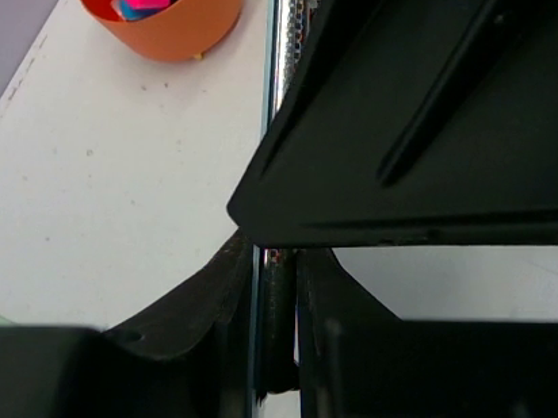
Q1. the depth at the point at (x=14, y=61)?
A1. roughly 0.628 m

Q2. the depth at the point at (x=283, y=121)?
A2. roughly 0.099 m

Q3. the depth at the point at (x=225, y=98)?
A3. roughly 0.530 m

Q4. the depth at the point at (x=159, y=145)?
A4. roughly 0.540 m

